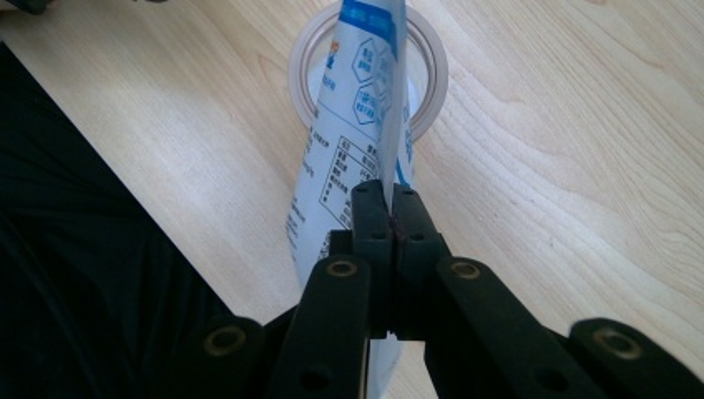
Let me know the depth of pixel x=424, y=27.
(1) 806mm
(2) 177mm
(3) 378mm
(2)
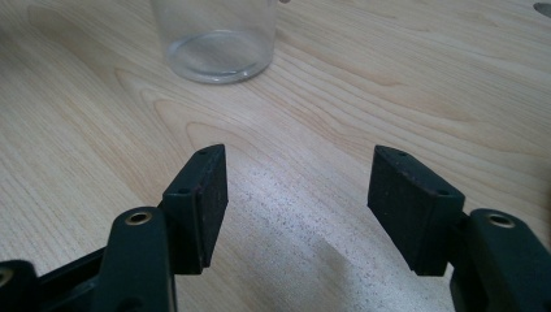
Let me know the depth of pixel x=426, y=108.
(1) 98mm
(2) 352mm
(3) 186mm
(3)
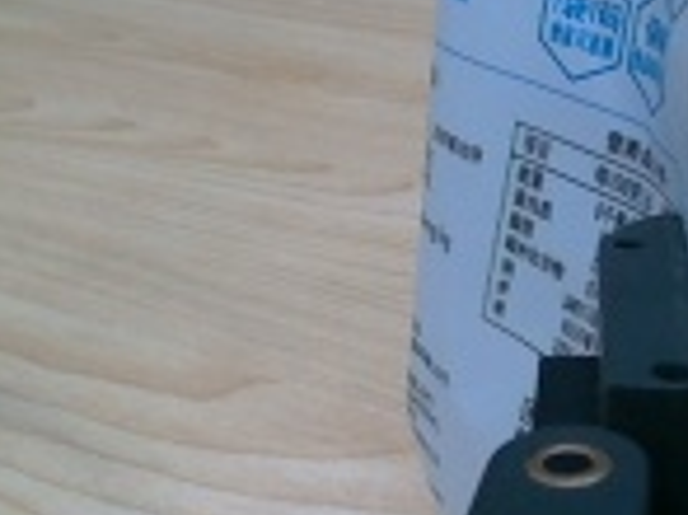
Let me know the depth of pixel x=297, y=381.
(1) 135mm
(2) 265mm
(2)
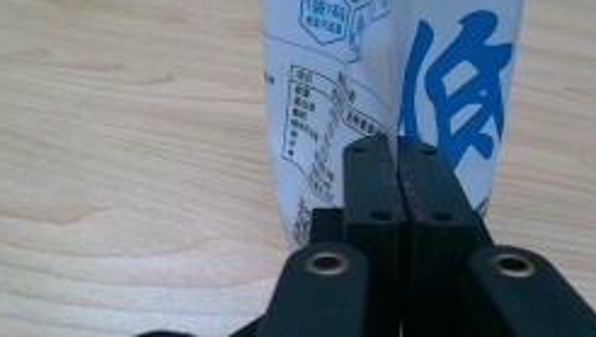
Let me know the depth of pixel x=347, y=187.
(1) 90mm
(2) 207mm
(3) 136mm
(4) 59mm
(1)
